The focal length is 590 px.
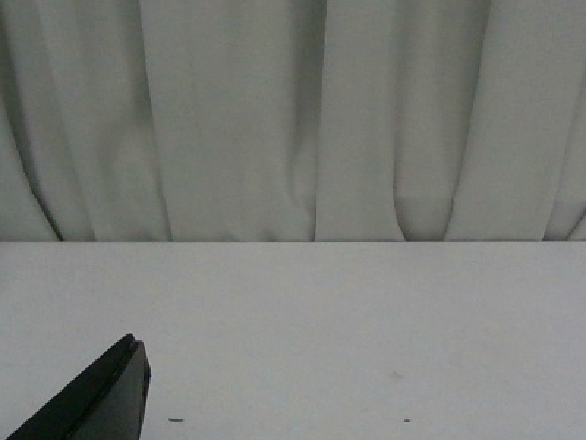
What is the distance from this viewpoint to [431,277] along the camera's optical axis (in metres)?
0.536

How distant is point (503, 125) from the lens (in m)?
0.478

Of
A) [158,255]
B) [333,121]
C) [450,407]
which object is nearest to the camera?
[450,407]

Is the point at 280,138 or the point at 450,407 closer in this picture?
the point at 450,407

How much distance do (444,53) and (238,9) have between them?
0.167 m

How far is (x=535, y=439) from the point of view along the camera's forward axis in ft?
1.269

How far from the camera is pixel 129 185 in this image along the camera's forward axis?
0.562 meters

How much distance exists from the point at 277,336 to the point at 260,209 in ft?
0.452

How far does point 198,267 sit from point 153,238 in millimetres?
70

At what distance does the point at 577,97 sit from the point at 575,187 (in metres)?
0.104

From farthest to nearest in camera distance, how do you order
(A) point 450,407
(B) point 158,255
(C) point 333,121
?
1. (B) point 158,255
2. (C) point 333,121
3. (A) point 450,407

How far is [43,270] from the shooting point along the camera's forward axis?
562 mm

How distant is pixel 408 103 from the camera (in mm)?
487

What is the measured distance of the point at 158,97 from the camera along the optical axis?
485 millimetres

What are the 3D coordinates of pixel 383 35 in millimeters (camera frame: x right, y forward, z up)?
(68, 437, 140)

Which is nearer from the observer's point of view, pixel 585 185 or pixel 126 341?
pixel 126 341

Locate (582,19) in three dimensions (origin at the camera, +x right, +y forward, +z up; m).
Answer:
(0.213, 0.417, 0.147)

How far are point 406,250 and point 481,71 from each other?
0.196 meters

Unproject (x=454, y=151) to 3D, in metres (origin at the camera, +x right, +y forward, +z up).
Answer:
(0.144, 0.516, 0.061)

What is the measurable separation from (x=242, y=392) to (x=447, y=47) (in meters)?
0.311

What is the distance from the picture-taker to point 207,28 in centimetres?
44.6

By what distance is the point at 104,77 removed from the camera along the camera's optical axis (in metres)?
0.491
